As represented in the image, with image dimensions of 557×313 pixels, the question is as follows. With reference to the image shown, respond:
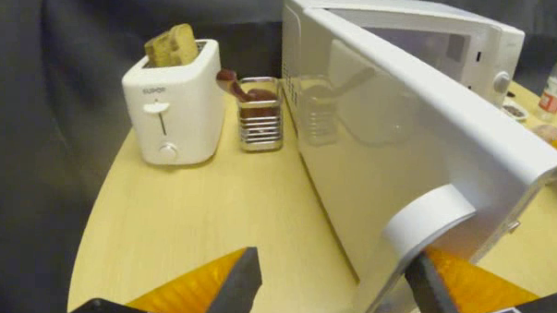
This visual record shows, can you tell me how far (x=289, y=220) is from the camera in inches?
16.29

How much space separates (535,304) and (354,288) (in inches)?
11.01

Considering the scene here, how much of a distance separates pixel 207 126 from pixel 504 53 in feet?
1.889

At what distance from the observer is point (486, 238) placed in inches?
4.35

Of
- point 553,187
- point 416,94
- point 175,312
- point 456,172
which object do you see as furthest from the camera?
point 553,187

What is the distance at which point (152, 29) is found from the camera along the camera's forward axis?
2.014 feet

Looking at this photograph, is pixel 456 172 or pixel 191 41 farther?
pixel 191 41

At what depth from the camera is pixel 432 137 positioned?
0.143 m

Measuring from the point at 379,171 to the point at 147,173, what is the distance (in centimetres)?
41.7

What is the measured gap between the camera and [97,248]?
0.353 meters

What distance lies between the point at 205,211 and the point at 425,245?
35.3 centimetres

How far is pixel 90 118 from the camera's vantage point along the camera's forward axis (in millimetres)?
734

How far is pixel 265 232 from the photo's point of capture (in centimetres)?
39.6

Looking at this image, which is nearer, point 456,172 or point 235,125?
point 456,172

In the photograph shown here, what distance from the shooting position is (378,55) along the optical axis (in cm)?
19.3

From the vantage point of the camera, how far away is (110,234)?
37.8 cm

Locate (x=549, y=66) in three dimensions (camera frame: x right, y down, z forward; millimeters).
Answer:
(1153, -415, 813)

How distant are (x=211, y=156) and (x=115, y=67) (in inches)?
16.57

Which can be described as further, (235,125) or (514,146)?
(235,125)

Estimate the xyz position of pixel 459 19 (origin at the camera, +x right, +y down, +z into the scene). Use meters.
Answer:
(0.308, -0.267, 0.388)

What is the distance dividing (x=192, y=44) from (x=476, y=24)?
51.8cm

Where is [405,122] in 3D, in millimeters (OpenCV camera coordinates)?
(77, -23, 168)

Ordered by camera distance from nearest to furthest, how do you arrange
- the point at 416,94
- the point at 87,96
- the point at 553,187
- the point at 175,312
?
the point at 175,312
the point at 416,94
the point at 553,187
the point at 87,96
